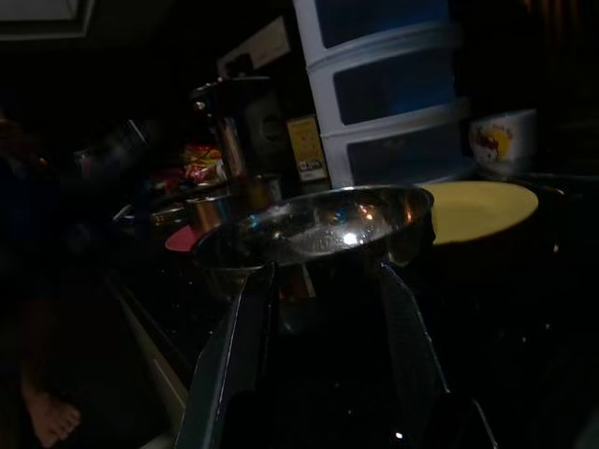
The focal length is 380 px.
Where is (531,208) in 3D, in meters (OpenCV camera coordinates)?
(0.215, -0.007, 0.346)

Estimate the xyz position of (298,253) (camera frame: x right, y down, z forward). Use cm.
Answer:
(0.0, 2.9, 30.0)

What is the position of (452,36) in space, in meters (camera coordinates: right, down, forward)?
(0.201, -0.234, 0.490)

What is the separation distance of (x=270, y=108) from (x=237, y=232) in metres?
0.56

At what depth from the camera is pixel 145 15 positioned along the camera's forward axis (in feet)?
3.68

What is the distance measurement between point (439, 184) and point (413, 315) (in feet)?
1.46

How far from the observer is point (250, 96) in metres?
0.79

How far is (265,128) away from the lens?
80.3 cm

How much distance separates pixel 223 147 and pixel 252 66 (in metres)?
0.34

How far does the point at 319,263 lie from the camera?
0.612ft

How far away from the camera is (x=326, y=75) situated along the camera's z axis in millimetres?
528

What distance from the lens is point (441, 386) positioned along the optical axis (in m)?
0.07

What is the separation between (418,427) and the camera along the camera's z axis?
0.234 ft

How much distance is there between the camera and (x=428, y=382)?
0.07 m

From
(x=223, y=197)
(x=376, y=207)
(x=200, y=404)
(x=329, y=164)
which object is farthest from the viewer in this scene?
(x=329, y=164)

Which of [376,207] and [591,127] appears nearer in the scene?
[376,207]

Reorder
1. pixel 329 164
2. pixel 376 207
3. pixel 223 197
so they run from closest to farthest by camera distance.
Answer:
1. pixel 376 207
2. pixel 223 197
3. pixel 329 164

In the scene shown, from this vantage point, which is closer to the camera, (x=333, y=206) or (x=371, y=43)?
(x=333, y=206)

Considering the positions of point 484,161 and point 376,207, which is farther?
point 484,161

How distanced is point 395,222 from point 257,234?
0.362 feet

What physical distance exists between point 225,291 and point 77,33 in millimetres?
1227

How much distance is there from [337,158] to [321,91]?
9.9 cm

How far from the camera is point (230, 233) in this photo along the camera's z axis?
0.981 ft
